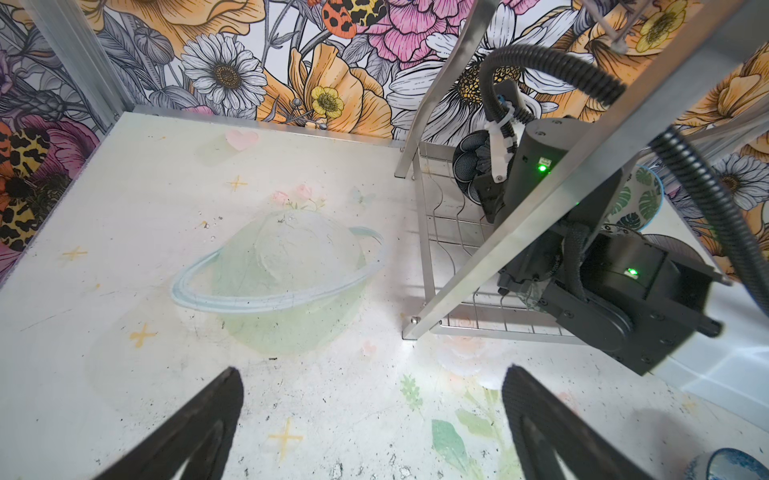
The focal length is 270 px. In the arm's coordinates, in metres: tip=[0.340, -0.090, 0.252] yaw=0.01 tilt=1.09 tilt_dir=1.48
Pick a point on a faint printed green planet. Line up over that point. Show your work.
Faint printed green planet: pixel (274, 283)
Going straight down, the gripper lands at: (331, 419)
Offset right in the image ≈ -0.085 m
Offset up in the image ≈ 0.140 m
Image right, in the arm's axes = (cos(yaw), sin(yaw)) = (cos(0.01), sin(0.01)) = (1.000, 0.010)
Image up, in the arm's axes = (-sin(yaw), cos(yaw)) = (-0.010, 1.000)
Move = offset right · image right + offset up · image up = -0.085 · (1.000, 0.010) + 0.140 · (-0.010, 1.000) = (-0.086, 0.139) m
Goal = tip + move = (0.340, -0.090) + (-0.086, 0.139) = (0.254, 0.049) m
Distance to move = √((-0.086)² + 0.139²) = 0.163 m
Lined up to begin with (within 0.02 m)? 0.163 ≥ 0.02, so no
